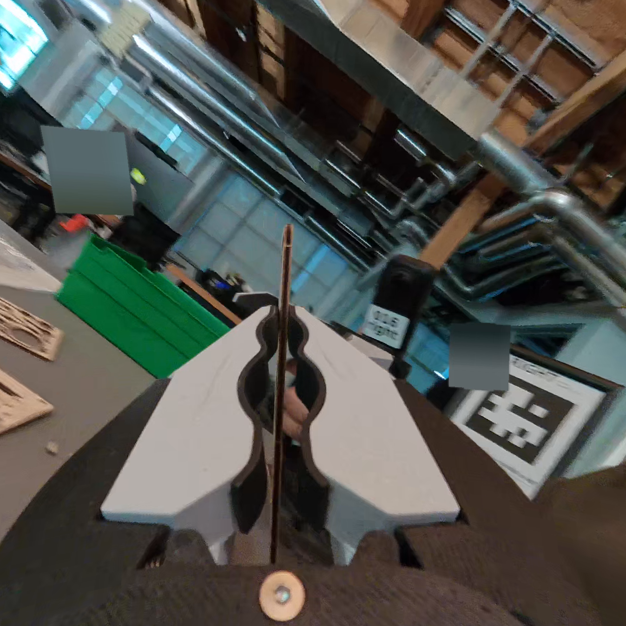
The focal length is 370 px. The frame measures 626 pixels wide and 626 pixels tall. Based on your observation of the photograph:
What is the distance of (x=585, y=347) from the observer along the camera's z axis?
2901 millimetres

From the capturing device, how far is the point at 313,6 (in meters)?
2.542

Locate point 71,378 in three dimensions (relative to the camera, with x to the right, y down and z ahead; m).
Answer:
(-0.231, 0.065, 0.336)

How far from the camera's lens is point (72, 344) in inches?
16.03

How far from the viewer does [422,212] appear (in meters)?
4.324

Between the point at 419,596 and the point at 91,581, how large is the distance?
0.047 meters

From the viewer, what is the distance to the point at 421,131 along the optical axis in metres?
2.814

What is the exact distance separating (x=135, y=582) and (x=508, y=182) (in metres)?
3.124

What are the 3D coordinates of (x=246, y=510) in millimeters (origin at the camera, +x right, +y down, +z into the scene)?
(-13, 39, 69)

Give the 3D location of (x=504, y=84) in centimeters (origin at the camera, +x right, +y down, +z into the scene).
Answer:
(143.5, -171.3, 312.2)

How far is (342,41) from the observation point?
260.4 centimetres

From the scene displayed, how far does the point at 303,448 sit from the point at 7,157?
257.1cm

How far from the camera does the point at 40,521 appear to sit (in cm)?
5.7

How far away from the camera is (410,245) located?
460.3 centimetres

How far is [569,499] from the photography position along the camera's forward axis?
336 millimetres
